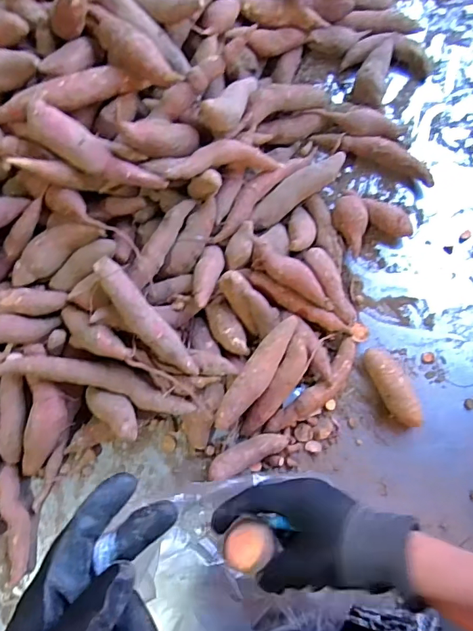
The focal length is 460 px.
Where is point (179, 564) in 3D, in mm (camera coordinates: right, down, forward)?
(-60, 264, 483)

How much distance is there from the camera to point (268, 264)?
50.5cm

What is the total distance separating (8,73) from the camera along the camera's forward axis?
465 millimetres

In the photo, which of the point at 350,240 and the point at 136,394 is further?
the point at 350,240

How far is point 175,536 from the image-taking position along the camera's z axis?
1.616 feet

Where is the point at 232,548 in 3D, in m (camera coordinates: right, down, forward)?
(-0.003, 0.177, 0.346)

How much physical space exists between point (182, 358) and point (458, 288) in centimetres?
34.3

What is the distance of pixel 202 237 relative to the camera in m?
0.516

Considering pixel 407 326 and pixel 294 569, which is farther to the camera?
pixel 407 326

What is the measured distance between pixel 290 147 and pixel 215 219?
0.514 feet

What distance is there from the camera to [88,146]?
0.442 m

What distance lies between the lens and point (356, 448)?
1.691ft

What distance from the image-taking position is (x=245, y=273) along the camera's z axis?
0.522 metres

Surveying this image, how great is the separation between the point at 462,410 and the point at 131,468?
0.386 meters

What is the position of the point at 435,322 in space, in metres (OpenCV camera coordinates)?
(0.238, 0.008, 0.545)

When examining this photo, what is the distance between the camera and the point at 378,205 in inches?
21.49

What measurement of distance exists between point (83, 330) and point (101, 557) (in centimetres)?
24.5

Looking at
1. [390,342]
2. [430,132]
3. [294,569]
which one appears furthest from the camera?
[430,132]

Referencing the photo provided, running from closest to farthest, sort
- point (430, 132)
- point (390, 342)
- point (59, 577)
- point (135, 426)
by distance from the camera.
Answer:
point (59, 577) → point (135, 426) → point (390, 342) → point (430, 132)

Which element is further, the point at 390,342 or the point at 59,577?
the point at 390,342

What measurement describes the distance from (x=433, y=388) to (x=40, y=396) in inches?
17.16

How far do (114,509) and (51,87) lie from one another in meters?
0.398

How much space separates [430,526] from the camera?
1.603 ft
